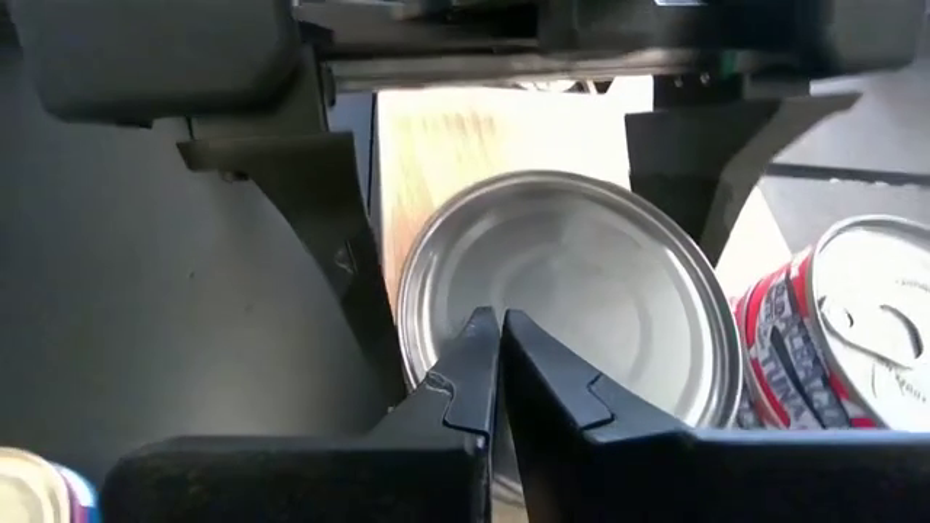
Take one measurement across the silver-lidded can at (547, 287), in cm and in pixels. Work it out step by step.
True size ≈ 8.3 cm
Edges: (405, 268), (730, 313)
Apparent size = sqrt((730 - 405)^2 + (313 - 268)^2) = 328 px
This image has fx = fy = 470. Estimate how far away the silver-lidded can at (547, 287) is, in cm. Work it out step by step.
Depth = focal length * true size / apparent size = 470 * 8.3 / 328 = 11.9 cm
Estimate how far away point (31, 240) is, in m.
0.275
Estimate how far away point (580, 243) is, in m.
0.122
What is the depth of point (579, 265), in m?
0.121
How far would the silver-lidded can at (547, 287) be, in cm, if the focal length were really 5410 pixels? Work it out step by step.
Depth = focal length * true size / apparent size = 5410 * 8.3 / 328 = 136.9 cm
